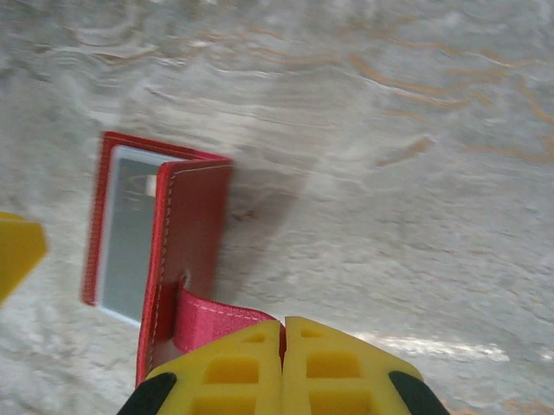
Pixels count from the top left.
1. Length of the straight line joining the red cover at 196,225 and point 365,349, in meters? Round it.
Looks like 0.09 m.
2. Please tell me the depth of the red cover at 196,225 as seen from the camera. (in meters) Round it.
Maybe 0.14 m.
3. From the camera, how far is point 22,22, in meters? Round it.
I'd estimate 0.21 m.
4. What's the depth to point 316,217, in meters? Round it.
It's about 0.16 m away.
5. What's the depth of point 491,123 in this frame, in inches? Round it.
Looks like 5 in.
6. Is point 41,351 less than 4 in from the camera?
nope
